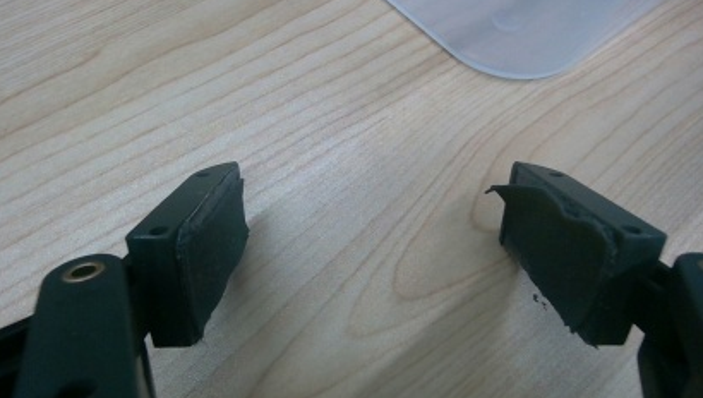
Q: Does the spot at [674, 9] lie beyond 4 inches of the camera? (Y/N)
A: Y
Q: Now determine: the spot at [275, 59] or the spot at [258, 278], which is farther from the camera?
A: The spot at [275, 59]
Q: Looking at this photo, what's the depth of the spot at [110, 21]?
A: 5.4 inches
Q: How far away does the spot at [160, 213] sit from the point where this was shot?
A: 2.7 inches
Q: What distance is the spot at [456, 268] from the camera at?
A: 4.0 inches
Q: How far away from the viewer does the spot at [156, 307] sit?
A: 2.6 inches
